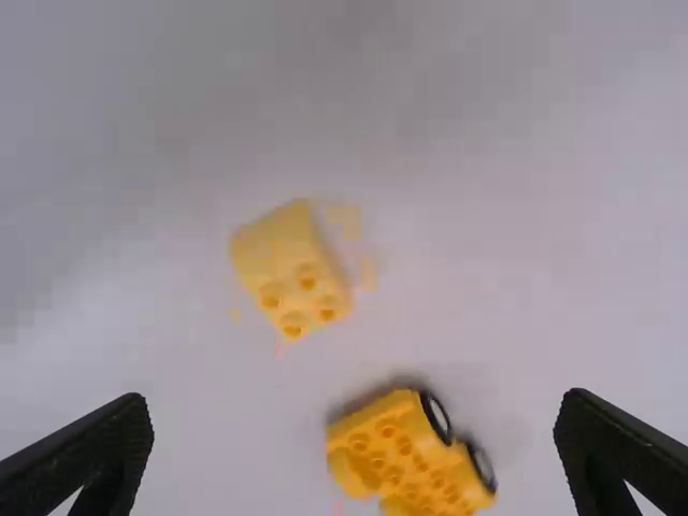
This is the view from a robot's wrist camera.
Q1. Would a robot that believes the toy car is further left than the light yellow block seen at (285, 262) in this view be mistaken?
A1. Yes

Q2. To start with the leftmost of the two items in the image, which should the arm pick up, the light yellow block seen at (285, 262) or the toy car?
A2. The light yellow block

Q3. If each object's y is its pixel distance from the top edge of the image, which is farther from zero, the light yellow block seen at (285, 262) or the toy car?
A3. The toy car

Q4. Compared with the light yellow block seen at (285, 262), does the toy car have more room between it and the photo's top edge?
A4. Yes

